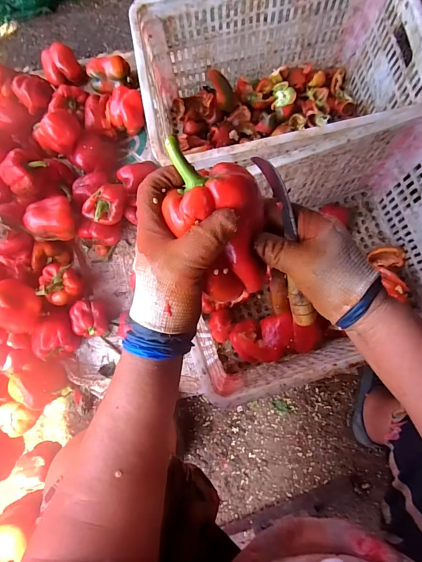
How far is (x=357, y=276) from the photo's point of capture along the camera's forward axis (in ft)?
0.92

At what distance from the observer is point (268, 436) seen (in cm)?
75.4

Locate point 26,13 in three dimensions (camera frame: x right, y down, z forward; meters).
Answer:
(-0.519, -0.753, 0.941)

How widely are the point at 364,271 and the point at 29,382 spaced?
2.427 ft

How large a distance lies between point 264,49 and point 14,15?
74.5cm

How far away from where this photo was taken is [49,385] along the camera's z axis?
752mm

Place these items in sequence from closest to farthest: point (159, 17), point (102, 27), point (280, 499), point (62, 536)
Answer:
point (62, 536) → point (159, 17) → point (280, 499) → point (102, 27)

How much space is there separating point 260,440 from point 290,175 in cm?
57.0

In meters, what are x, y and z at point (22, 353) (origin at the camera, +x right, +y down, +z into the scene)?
(-0.427, 0.165, 0.758)

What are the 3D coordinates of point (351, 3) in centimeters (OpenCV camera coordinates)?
(30.2, -59.6, 71.8)

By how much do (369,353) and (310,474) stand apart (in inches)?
22.11

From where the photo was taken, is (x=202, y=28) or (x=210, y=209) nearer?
(x=210, y=209)

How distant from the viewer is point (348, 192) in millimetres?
799

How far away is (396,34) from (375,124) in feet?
0.83

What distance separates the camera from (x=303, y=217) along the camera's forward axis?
0.994ft

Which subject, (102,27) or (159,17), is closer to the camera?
(159,17)

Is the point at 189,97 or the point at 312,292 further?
the point at 189,97

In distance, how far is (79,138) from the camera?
0.83 m

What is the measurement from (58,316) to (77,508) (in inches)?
23.09

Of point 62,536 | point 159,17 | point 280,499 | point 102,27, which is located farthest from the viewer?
point 102,27

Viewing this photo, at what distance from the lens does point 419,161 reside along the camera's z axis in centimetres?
61.4

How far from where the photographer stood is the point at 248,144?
571 millimetres

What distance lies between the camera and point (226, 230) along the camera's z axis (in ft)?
0.84
